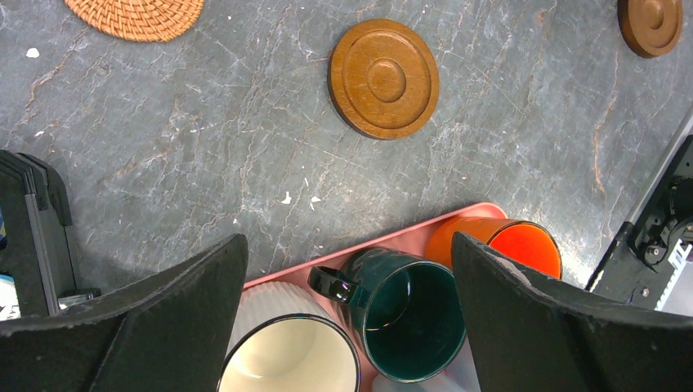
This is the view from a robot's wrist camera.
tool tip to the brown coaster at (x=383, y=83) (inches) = 9
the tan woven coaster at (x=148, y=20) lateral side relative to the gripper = left
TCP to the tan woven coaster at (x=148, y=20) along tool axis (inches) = 7
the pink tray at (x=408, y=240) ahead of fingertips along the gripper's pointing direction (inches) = 4
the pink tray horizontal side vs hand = right
